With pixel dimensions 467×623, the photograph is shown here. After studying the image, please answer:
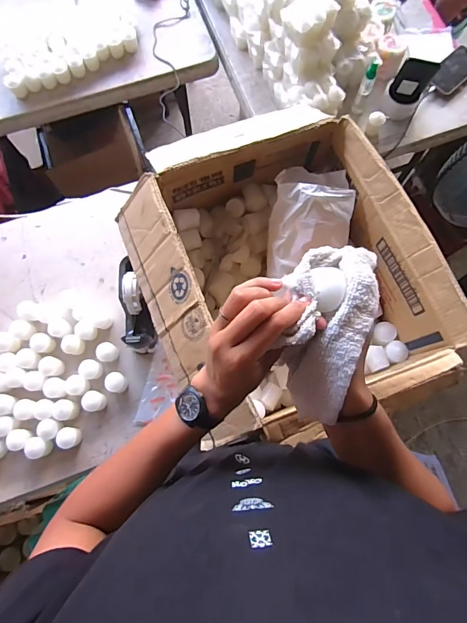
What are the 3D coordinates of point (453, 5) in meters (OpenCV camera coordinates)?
(0.743, -1.030, 1.247)

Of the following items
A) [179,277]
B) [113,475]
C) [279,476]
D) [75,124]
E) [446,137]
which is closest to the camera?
[279,476]

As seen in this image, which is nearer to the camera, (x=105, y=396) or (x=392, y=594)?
(x=392, y=594)

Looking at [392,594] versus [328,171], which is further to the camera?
[328,171]

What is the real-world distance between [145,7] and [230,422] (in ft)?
3.84

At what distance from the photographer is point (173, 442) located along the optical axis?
366 mm

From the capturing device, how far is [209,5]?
104.9 centimetres

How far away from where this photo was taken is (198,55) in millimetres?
1013

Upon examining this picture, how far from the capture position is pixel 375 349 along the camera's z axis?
66.5cm

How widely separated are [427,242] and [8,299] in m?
0.84

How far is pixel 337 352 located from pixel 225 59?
3.342 ft

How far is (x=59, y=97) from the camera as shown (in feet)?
3.25

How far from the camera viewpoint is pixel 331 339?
0.31 m

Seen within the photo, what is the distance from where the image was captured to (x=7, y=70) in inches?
37.49

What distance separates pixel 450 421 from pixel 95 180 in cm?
161.3

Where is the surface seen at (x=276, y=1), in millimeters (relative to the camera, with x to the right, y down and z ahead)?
(94, -675, 806)

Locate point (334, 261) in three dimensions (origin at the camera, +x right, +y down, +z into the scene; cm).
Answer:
(9.1, -4.5, 33.1)

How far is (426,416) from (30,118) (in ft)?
5.59

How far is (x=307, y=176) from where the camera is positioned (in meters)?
0.65

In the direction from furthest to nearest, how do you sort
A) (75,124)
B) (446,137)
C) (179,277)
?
1. (75,124)
2. (446,137)
3. (179,277)

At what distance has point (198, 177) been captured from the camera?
2.004 ft

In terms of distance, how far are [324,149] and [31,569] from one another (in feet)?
2.27

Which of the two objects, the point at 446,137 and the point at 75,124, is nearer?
the point at 446,137
